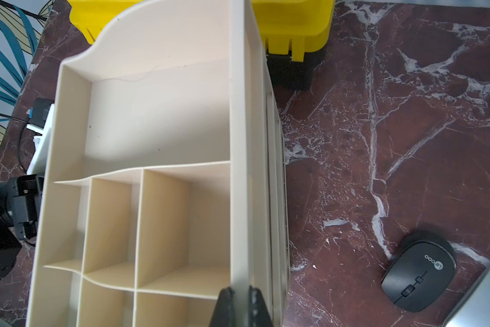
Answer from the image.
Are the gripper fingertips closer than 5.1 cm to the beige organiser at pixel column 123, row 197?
No.
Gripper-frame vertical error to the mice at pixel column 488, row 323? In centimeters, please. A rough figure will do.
Down 19 cm.
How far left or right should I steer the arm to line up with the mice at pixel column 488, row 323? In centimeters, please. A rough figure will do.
Right 29 cm.
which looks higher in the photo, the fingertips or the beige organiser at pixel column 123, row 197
The beige organiser at pixel column 123, row 197.
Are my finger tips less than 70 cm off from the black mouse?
Yes.
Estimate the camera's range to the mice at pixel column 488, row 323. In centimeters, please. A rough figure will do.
About 28 cm.
